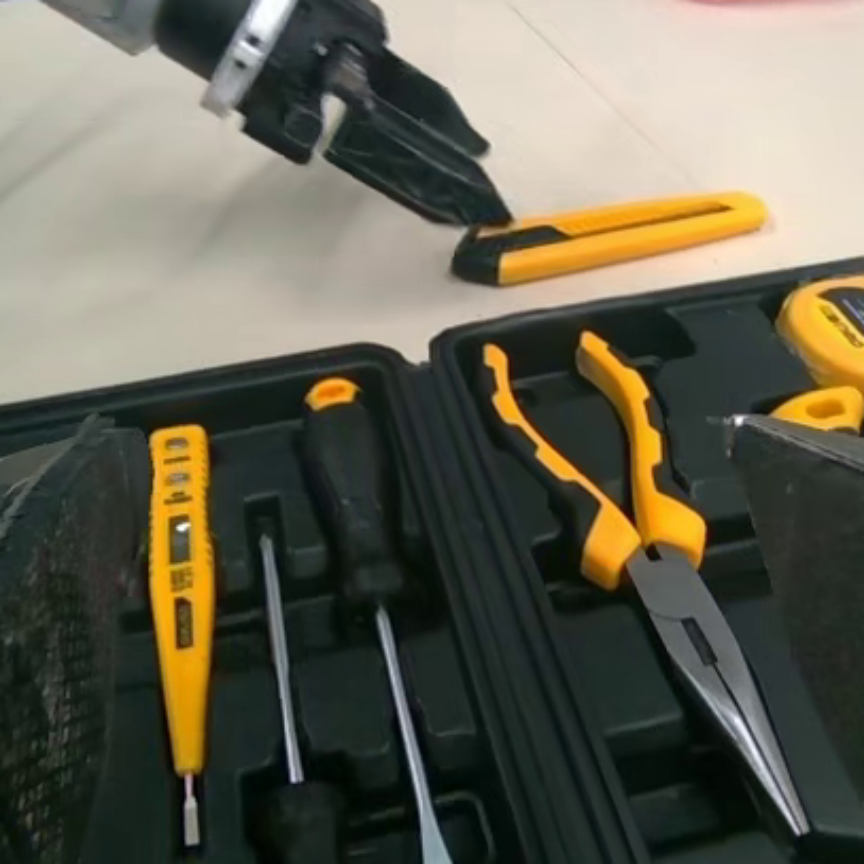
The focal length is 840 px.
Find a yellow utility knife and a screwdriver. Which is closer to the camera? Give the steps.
Yellow utility knife: at (563, 243), depth ≈ 35.4 cm
Screwdriver: at (181, 540), depth ≈ 23.2 cm
Compare the depths: 23.2 < 35.4
Answer: screwdriver
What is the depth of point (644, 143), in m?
0.437
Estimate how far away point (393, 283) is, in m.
0.348
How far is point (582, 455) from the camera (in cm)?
25.3
